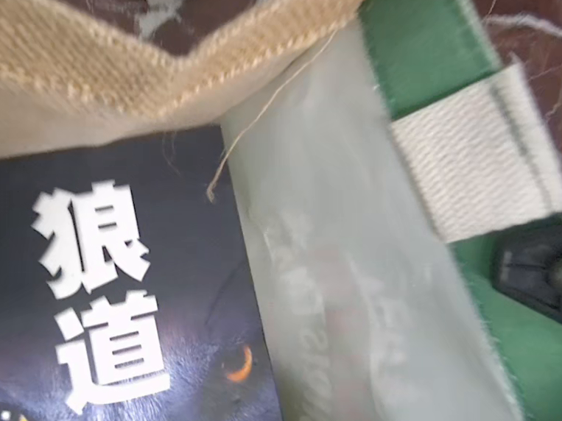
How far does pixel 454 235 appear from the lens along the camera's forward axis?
0.172 m

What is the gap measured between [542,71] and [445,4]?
442mm

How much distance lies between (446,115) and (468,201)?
24mm

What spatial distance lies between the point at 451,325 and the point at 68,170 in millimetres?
161

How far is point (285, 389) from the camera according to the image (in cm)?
24.1

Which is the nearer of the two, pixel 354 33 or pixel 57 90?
pixel 57 90

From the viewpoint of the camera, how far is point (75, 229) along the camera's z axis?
0.692ft

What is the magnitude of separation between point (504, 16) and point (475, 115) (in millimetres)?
429

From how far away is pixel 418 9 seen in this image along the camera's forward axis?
0.160 metres

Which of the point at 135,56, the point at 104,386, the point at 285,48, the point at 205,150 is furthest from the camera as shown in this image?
the point at 205,150

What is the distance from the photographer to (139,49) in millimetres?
121

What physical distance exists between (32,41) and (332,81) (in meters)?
0.108

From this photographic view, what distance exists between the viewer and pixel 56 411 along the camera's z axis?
196 millimetres

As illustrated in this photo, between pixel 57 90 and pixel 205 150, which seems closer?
pixel 57 90

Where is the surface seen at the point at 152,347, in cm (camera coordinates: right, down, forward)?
(-5.8, 5.9, 21.7)

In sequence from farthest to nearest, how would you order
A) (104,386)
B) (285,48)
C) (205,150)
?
(205,150) → (104,386) → (285,48)

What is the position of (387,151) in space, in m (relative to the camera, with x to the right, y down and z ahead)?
(0.031, -0.018, 0.177)

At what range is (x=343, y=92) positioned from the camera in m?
0.185

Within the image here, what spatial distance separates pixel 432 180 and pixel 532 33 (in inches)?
17.57

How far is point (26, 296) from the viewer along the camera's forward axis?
197 millimetres

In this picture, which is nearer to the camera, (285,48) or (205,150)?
(285,48)

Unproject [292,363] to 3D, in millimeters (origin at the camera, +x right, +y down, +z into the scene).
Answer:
(3, 65, 236)

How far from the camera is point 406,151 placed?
170mm
